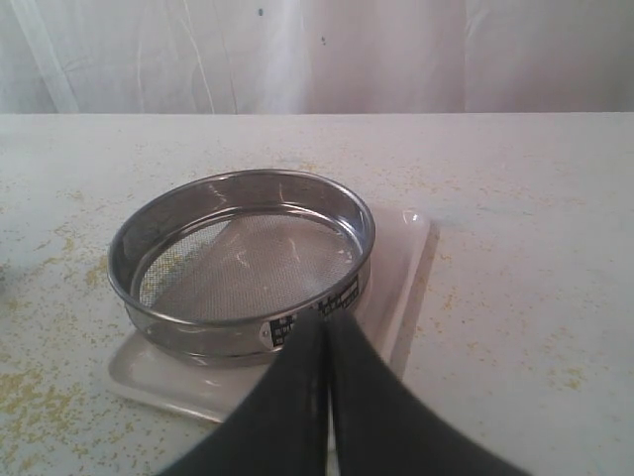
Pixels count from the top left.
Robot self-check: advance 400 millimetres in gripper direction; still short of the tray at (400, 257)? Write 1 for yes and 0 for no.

0

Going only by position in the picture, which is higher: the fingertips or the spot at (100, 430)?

the fingertips

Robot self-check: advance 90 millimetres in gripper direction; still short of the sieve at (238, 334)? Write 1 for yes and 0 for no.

1

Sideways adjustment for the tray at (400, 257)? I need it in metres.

right by 0.076

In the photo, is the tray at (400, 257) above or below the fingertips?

above

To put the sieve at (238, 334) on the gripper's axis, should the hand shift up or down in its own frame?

down

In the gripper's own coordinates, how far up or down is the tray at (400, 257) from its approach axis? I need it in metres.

down by 0.108

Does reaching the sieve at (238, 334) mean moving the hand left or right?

left

